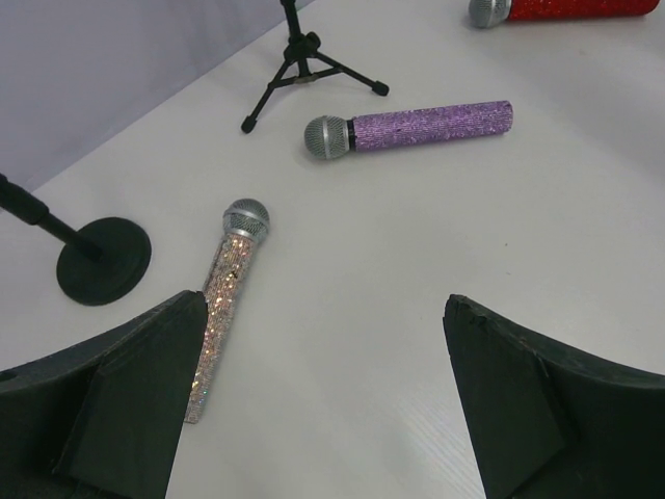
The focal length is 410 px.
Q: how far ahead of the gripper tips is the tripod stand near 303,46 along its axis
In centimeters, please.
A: 43.2 centimeters
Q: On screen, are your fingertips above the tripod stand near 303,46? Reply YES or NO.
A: NO
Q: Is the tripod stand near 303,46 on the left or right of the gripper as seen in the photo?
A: left
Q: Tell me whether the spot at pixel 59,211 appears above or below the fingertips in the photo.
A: above
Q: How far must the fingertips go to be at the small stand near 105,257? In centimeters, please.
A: 40.2 centimeters
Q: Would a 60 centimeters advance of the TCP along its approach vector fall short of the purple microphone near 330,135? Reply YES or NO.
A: NO
